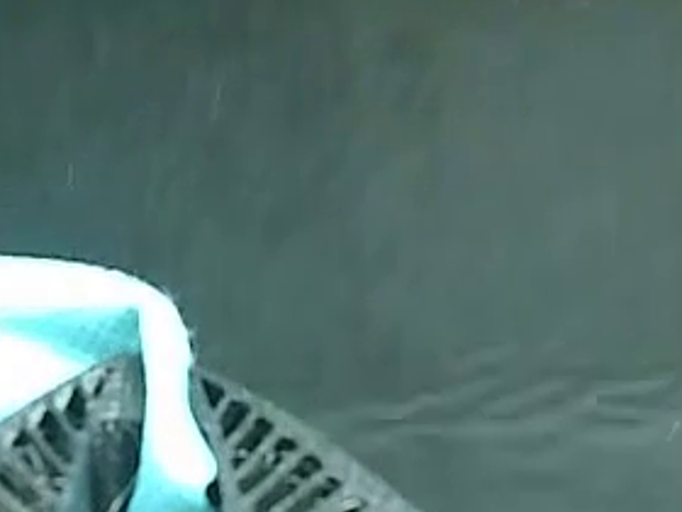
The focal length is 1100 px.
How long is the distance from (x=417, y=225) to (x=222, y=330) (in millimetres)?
62

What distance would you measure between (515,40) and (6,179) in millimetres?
154

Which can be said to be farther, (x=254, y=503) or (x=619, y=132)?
(x=619, y=132)

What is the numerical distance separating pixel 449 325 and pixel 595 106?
0.261ft

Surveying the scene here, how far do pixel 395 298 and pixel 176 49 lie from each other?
0.095m

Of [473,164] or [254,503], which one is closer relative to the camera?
[254,503]

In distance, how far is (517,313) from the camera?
12.30 inches

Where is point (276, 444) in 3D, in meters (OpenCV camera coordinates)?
(-0.007, 0.020, 0.116)

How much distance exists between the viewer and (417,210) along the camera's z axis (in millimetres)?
315

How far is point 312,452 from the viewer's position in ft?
0.372

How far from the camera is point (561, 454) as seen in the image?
0.305 meters

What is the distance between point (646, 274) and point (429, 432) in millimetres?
76

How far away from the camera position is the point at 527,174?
323 millimetres

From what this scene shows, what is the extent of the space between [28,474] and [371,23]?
240 millimetres

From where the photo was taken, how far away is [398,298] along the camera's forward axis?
308 millimetres

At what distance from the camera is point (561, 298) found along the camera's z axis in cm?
31.6

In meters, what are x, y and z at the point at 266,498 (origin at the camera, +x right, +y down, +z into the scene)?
(-0.007, 0.023, 0.107)

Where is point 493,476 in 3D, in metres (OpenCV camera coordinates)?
(0.039, 0.057, 0.300)

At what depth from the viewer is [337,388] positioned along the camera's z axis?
29.9 cm

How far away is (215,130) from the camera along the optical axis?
1.021ft

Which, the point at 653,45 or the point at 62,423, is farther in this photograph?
the point at 653,45
